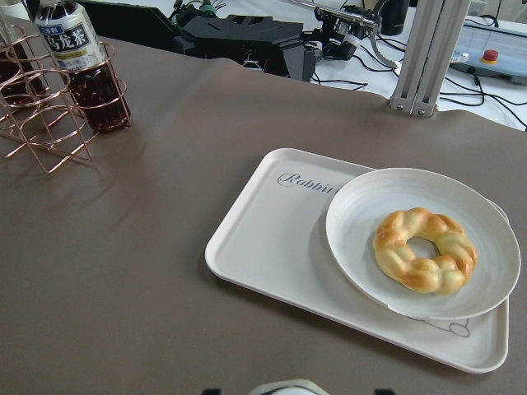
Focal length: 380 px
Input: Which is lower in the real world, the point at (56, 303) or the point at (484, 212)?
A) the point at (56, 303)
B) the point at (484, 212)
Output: A
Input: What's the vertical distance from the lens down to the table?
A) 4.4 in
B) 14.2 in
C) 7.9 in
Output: B
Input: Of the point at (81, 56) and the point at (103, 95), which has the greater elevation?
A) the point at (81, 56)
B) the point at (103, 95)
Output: A
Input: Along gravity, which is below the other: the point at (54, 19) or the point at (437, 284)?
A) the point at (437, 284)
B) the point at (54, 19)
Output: A
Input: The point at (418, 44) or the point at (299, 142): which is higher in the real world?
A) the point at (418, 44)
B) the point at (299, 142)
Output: A
